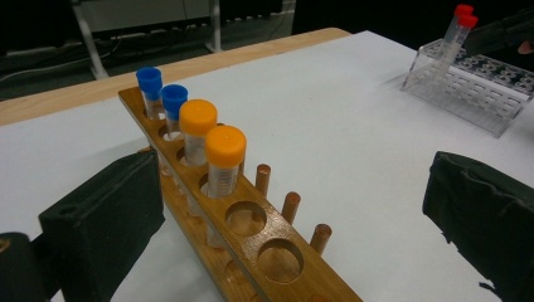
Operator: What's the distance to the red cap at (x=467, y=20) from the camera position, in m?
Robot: Depth: 0.360 m.
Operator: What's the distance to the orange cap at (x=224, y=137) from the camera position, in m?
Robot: Depth: 0.140 m.
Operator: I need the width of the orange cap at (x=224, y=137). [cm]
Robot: It's about 2.0 cm across.
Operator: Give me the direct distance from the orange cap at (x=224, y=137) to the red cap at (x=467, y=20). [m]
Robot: approx 0.399 m
